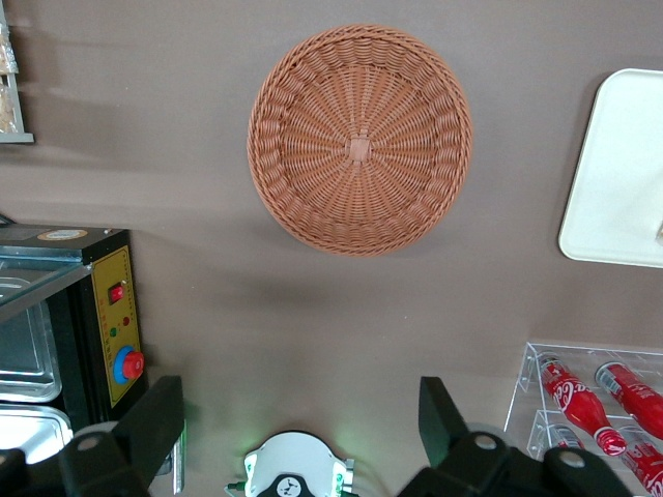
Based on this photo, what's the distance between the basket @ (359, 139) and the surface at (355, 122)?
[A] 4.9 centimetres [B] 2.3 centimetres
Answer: B
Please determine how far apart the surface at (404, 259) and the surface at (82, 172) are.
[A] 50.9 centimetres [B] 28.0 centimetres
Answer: A
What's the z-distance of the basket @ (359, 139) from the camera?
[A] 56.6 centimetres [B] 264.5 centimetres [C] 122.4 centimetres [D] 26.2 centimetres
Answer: A
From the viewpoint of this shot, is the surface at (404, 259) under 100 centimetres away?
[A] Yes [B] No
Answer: A
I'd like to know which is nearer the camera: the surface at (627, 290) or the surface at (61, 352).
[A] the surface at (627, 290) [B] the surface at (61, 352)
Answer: B
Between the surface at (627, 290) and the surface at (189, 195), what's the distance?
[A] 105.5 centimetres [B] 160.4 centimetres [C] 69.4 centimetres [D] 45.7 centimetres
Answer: C
